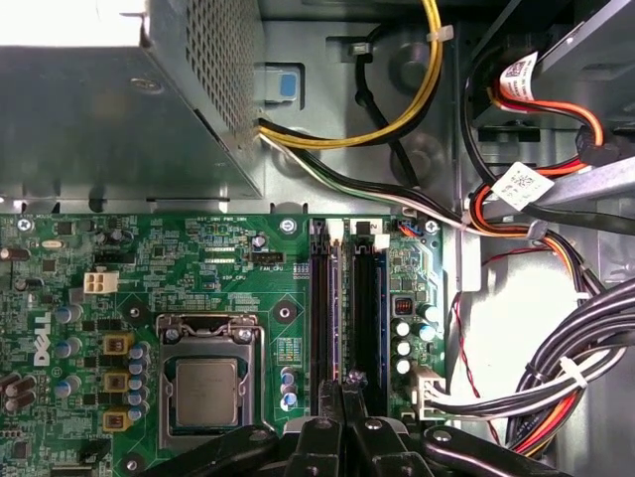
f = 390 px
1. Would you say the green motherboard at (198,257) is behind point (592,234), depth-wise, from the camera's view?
Yes.
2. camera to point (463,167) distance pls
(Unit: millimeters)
Approximately 209 mm.
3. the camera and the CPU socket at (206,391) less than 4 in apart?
No.
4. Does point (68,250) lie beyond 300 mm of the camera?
No.
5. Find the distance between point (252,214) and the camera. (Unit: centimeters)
Maybe 20.1 cm.
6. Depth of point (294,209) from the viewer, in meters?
The depth is 0.210 m.
